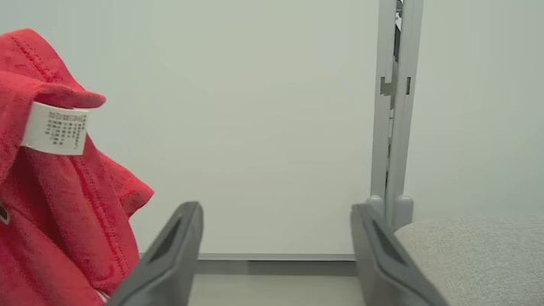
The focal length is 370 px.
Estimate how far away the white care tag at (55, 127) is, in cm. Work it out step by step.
Actual size ≈ 2.5 cm
Edge pixels: (50, 154), (60, 108)
Size in the image = √((60 − 50)² + (154 − 108)²) = 47 px
Distance from the camera = focal length × actual size / size in the image = 370 × 2.5 / 47 = 19.7 cm
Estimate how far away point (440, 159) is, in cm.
79.4
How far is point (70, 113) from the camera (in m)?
0.196
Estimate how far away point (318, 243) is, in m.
0.908
